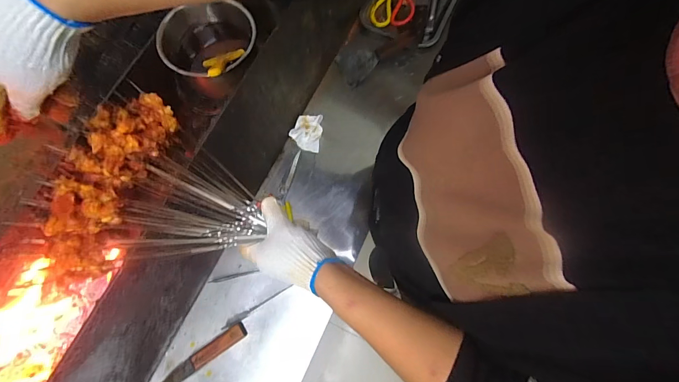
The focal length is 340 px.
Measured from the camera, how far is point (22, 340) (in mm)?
486

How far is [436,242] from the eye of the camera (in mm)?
323

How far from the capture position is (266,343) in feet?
2.17

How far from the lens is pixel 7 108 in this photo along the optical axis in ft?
1.05

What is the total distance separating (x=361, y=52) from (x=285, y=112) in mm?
253

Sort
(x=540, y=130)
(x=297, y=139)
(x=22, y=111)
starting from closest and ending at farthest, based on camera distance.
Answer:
(x=22, y=111)
(x=540, y=130)
(x=297, y=139)

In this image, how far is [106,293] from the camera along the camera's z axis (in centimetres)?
45.1

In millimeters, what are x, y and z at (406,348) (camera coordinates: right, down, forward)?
(70, 165, 358)

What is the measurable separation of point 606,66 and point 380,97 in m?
0.48

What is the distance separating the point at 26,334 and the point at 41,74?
41.8 centimetres

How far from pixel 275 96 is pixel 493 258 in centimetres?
51.0

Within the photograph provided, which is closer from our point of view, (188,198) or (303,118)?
(188,198)

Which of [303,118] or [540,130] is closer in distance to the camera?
[540,130]

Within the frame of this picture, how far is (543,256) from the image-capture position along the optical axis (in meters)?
0.22

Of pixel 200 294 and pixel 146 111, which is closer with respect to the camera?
pixel 146 111

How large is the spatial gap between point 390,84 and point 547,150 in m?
0.45

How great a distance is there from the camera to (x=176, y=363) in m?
0.65

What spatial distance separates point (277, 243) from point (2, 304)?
0.43 metres

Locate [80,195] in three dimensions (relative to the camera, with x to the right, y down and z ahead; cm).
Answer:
(-34.0, 0.5, 44.7)

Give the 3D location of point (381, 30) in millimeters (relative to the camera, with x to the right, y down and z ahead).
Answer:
(99, -375, 799)

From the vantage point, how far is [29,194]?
749 mm

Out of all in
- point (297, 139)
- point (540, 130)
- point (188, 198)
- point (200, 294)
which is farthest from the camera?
point (297, 139)

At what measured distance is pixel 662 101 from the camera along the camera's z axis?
1.187ft
